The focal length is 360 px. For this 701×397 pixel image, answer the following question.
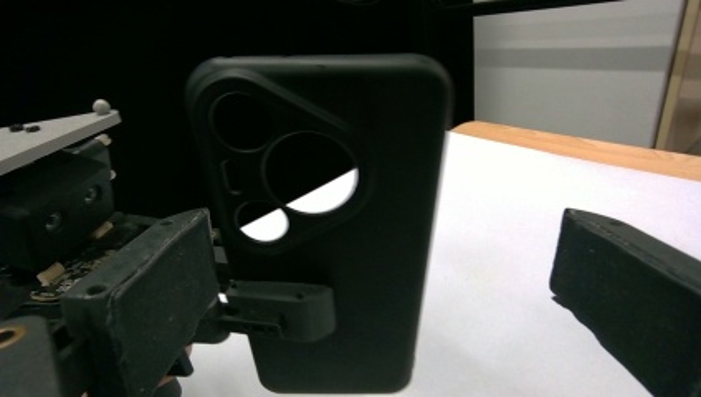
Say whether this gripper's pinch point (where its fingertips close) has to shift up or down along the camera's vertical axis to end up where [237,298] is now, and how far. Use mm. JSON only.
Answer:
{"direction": "down", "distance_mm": 30}

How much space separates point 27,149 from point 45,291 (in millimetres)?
53

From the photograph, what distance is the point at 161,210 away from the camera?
1.07 m

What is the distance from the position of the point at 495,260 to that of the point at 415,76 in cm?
26.2

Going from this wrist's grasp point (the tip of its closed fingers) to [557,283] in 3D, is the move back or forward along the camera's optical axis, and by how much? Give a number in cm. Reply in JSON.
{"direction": "back", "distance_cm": 2.4}

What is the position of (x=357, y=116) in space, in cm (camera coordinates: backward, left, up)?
(-10.0, -0.2, 2.3)

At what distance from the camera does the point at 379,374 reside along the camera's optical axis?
15.8 cm

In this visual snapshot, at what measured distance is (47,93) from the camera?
837 mm

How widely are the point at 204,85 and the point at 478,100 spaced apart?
70.91 inches

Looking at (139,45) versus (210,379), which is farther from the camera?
(139,45)

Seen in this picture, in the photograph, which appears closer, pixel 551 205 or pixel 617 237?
pixel 617 237

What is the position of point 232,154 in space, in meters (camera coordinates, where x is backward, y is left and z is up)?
(-0.105, 0.034, 0.013)

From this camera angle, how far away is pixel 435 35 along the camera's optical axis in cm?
140.7

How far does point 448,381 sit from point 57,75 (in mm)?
1049

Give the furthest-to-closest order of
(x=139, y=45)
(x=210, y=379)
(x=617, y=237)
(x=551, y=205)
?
(x=139, y=45)
(x=551, y=205)
(x=210, y=379)
(x=617, y=237)

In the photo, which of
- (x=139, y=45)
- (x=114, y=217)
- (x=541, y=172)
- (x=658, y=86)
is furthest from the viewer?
(x=658, y=86)

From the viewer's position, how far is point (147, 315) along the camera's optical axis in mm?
61

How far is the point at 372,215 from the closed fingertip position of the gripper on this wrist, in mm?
4

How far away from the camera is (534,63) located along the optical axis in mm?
1422

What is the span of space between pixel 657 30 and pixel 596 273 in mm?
1445

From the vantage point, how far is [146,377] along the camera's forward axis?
2.39 inches

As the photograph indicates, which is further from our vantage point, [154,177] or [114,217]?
[154,177]

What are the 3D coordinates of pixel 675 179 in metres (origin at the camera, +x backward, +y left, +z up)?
(-0.352, -0.322, 0.018)

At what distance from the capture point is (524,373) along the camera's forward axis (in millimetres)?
226

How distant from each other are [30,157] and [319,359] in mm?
135

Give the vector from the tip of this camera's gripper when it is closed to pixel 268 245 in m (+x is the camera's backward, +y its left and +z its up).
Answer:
(-0.013, 0.037, -0.010)

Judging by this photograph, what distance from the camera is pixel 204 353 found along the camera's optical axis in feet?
0.97
